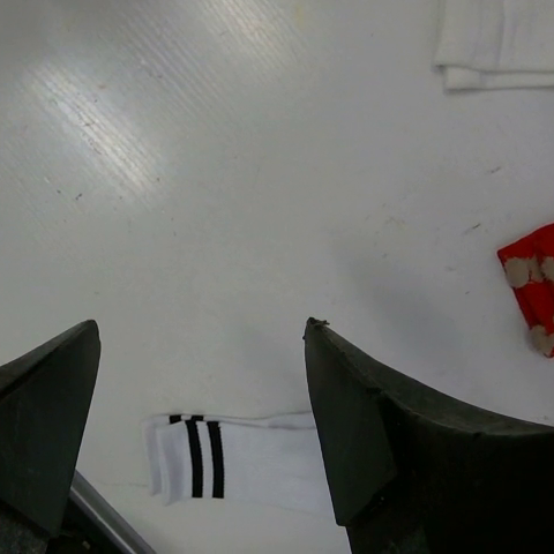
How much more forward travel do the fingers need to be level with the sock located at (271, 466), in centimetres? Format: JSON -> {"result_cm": 3.0}
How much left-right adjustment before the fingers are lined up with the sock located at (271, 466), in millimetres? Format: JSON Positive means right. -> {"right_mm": 48}
